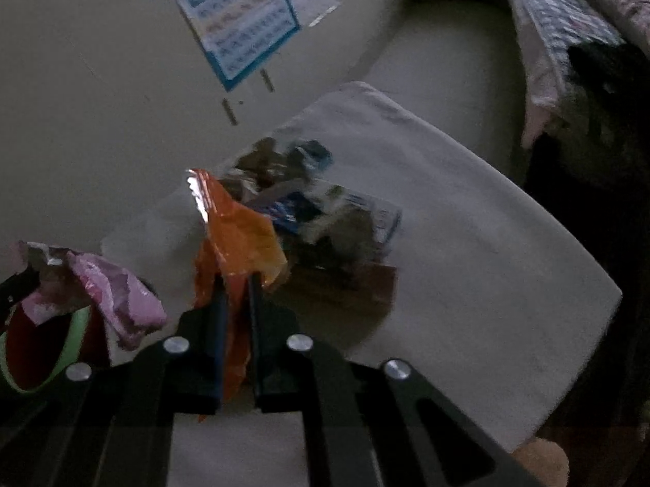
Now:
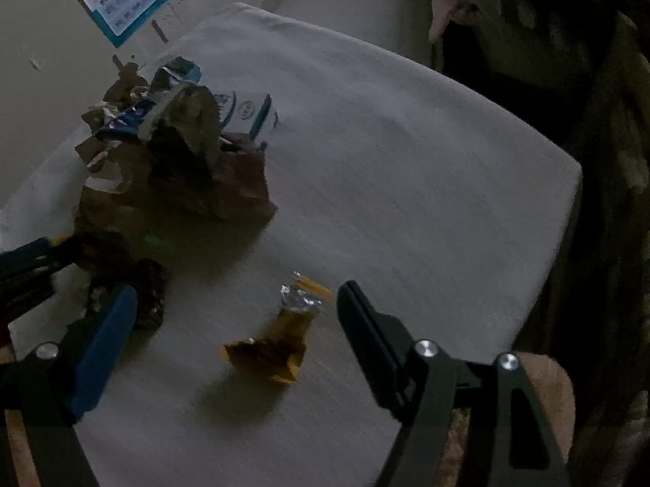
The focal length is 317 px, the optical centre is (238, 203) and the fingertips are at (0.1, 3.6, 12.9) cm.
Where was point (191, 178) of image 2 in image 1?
[337, 279]
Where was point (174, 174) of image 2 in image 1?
[317, 268]
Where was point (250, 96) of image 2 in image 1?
[385, 205]
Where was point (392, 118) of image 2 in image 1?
[487, 236]
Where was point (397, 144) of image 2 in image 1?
[486, 261]
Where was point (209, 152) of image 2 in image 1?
[357, 262]
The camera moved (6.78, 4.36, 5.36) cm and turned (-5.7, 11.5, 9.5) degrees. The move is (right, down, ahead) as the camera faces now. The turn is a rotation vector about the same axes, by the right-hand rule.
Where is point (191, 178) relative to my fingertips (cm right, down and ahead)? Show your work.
Match in image 1: (337, 279)
Lens distortion: too large to triangulate
Estimated depth ≈ 22.7 cm
Right of the camera = (x - centre x) · depth / focal length = (191 - 238) · 22.7 / 317 = -3.4 cm
Down from the camera = (y - centre y) · depth / focal length = (178 - 203) · 22.7 / 317 = -1.8 cm
From the fingertips = (right, down, depth) - fingertips = (-3.4, -1.8, 22.7) - (0.1, 3.6, 12.9) = (-3.5, -5.4, 9.8) cm
If I closed now, would that point be between the fingertips? no
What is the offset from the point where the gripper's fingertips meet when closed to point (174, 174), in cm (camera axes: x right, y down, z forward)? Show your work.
Match in image 1: (317, 268)
Lens distortion: small
Without the rotation = (317, 268) rotated by (5.7, -11.5, -9.5) degrees = (258, 226)
Shift in x = 258 - 174 = 84 px
Pixels from centre = 258 - 238 = 20 px
Depth = (focal length · move right - pixels from centre · move ahead) / shift = (317 · 6.78 - 20 · 5.36) / 84 = (2149.26 - 107.2) / 84 = 2042.06 / 84 = 24.3 cm
Right of the camera = (x - centre x) · depth / focal length = (174 - 238) · 24.3 / 317 = -4.9 cm
Down from the camera = (y - centre y) · depth / focal length = (174 - 203) · 24.3 / 317 = -2.2 cm
From the fingertips = (right, down, depth) - fingertips = (-4.9, -2.2, 24.3) - (0.1, 3.6, 12.9) = (-5.0, -5.8, 11.4) cm
If I closed now, would that point be between the fingertips? no
